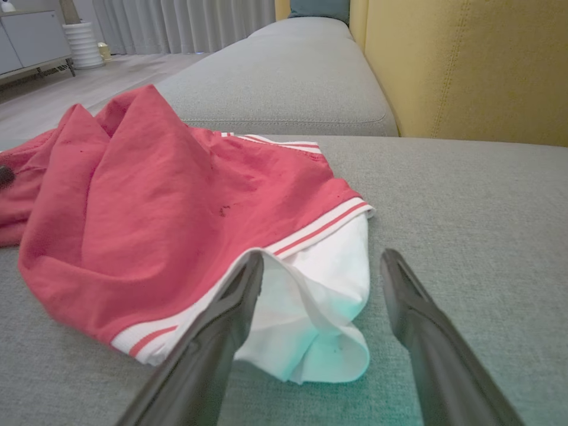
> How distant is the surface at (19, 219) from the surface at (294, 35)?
Approximately 126.6 cm.
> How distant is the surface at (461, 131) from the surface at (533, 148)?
Approximately 13.5 cm.
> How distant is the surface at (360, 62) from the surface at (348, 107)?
Approximately 41.8 cm.
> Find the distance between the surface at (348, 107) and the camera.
Close to 53.1 cm.
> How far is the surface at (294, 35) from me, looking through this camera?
Depth: 122.1 cm.
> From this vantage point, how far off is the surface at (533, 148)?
Close to 30.7 cm.
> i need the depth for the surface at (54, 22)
About 256.9 cm from the camera.
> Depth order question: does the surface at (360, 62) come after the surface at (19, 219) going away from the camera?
yes
